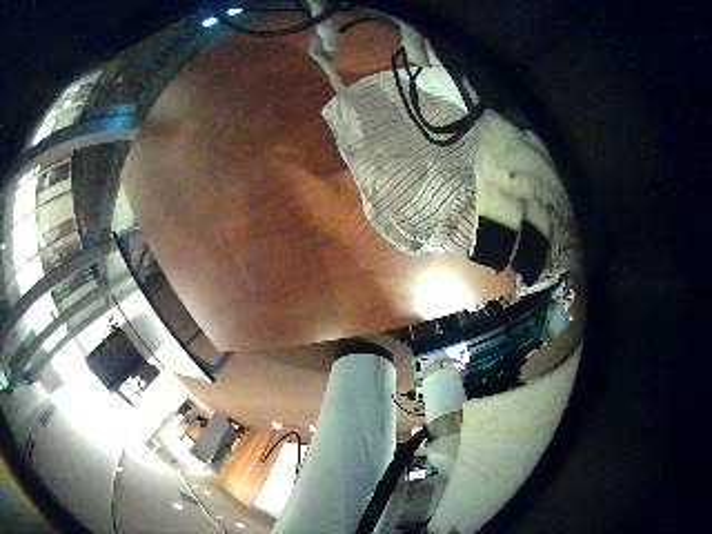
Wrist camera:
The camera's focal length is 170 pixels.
How far does point <250, 401> lie from the point of view of this shot (cm)? -> 275.6 cm.
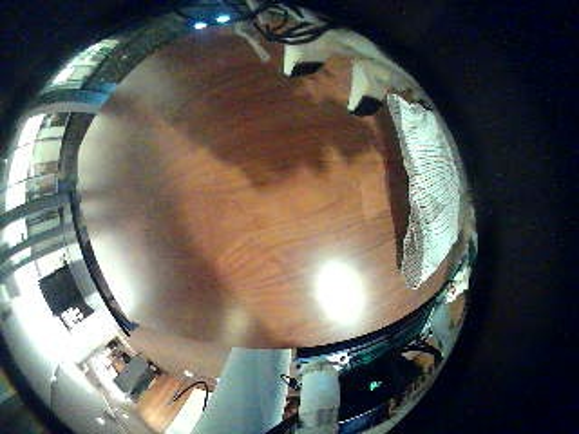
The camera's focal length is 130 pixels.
How far does point <125, 275> lie from the point of view of this shot (cm)? -> 22.9 cm.
